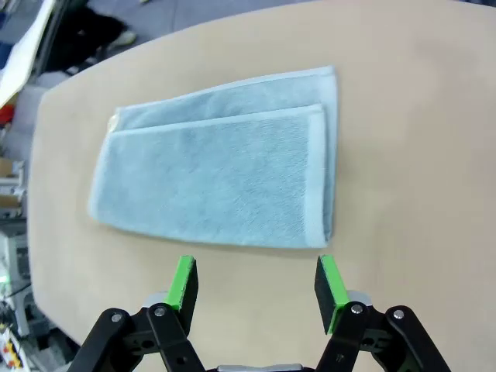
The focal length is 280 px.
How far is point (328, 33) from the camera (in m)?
0.266
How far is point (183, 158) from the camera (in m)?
0.343
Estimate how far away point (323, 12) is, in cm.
26.7
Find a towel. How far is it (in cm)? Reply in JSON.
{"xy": [225, 178], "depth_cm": 31.6}
